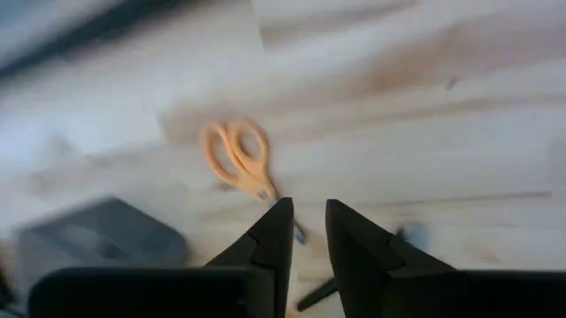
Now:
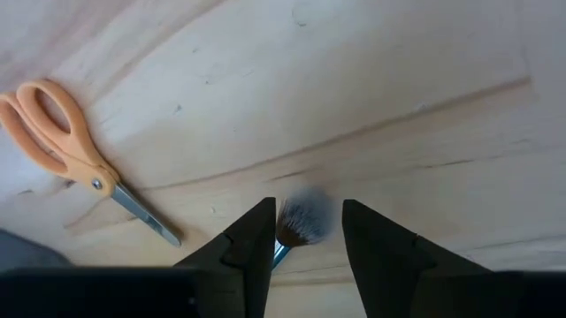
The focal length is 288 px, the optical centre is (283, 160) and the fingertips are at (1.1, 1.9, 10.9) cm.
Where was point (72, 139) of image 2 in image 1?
[256, 163]
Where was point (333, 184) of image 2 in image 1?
[429, 224]
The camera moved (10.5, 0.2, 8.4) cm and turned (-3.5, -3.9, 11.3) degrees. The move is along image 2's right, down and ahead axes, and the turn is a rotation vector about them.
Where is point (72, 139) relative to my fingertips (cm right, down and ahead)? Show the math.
Same point in image 1: (256, 163)
Lens distortion: small
Corrected for the turn = (256, 163) rotated by (3.5, 3.9, -11.3) degrees = (275, 149)
Parallax in x = 275 - 72 = 203 px
Pixels from centre = 275 - 283 = -8 px
Depth = (focal length × move right - pixels from centre × move ahead) / parallax = (288 × 10.5 - (-8) × 8.4) / 203 = (3024 - (-67.2)) / 203 = 3091.2 / 203 = 15.2 cm
Right of the camera = (x - centre x) × depth / focal length = (72 - 283) × 15.2 / 288 = -11.1 cm
Down from the camera = (y - centre y) × depth / focal length = (139 - 160) × 15.2 / 288 = -1.1 cm
Offset = (right, down, depth) - fingertips = (-11.1, -1.1, 15.2) - (1.1, 1.9, 10.9) = (-12.2, -3.0, 4.3) cm
Between the fingers? no
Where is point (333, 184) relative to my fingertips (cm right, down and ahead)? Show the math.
Same point in image 1: (429, 224)
Lens distortion: small
Corrected for the turn = (429, 224) rotated by (3.5, 3.9, -11.3) degrees = (461, 175)
Parallax in x = 461 - 333 = 128 px
Pixels from centre = 461 - 283 = 178 px
Depth = (focal length × move right - pixels from centre × move ahead) / parallax = (288 × 10.5 - 178 × 8.4) / 128 = (3024 - 1495.2) / 128 = 1528.8 / 128 = 11.9 cm
Right of the camera = (x - centre x) × depth / focal length = (333 - 283) × 11.9 / 288 = 2.1 cm
Down from the camera = (y - centre y) × depth / focal length = (184 - 160) × 11.9 / 288 = 1.0 cm
Offset = (right, down, depth) - fingertips = (2.1, 1.0, 11.9) - (1.1, 1.9, 10.9) = (1.0, -0.9, 1.0) cm
Between the fingers? maybe
